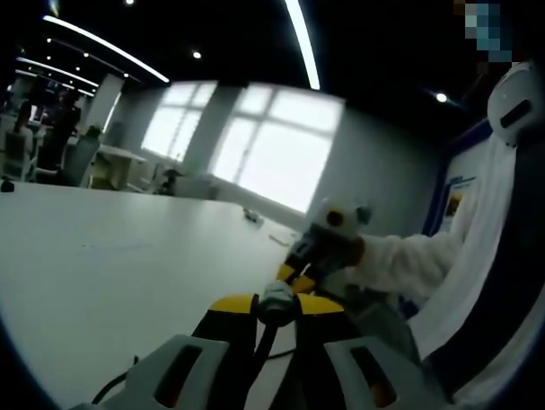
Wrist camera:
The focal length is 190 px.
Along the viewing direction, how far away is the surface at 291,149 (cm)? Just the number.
249.8
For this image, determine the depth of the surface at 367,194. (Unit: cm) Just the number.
212.5
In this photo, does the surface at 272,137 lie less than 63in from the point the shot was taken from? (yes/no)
no
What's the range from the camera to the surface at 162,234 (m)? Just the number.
0.691
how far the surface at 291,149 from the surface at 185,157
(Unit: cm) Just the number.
184.5
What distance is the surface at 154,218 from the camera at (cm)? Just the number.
79.4
